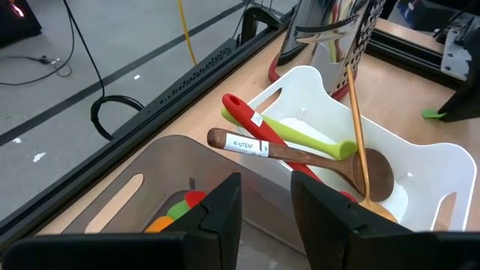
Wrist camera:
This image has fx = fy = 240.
**Question:** After a left-right flip of the image, is the red spatula at (245, 115) to the left or right of the wooden spoon at (347, 167)?
**Answer:** right

**Question:** To have a horizontal scan of the image reach the red spatula at (245, 115) only after the green spoon at (340, 150), should it begin at the left or right edge?
**Answer:** right

**Question:** With a gradient filter shading the lower part of the frame, which of the red spatula at (245, 115) or the wooden spoon at (347, 167) receives heavier shading?
**Answer:** the wooden spoon

**Question:** Does dragging the wooden spoon at (347, 167) rightward take it away from the middle of the image?
**Answer:** yes

**Question:** A curtain is raised over the photo from its bottom edge. Which of the red spatula at (245, 115) or the wooden spoon at (347, 167) gets covered first?
**Answer:** the wooden spoon

**Question:** If the camera image were accidentally flipped horizontally twice, which side of the gripper would the green spoon at (340, 150) be on, right or left?
**Answer:** right

